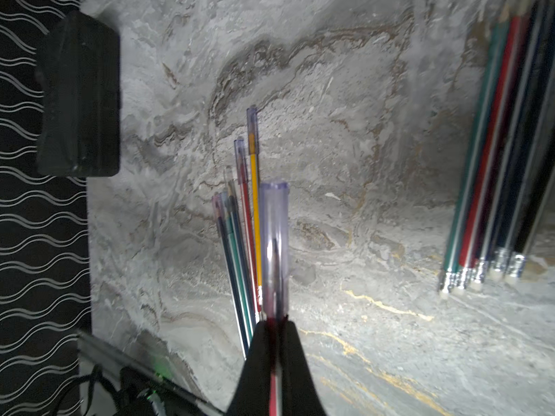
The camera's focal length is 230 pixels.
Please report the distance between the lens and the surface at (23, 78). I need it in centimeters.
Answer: Close to 46.1 centimeters.
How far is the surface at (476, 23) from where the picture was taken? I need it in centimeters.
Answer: Roughly 15.2 centimeters.
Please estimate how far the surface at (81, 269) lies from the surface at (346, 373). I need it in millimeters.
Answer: Best guess: 588 millimeters.
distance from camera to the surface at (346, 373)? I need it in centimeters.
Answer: It's about 20.7 centimeters away.
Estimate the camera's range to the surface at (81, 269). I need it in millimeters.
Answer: It's 526 millimeters away.
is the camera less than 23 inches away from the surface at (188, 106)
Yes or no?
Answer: yes
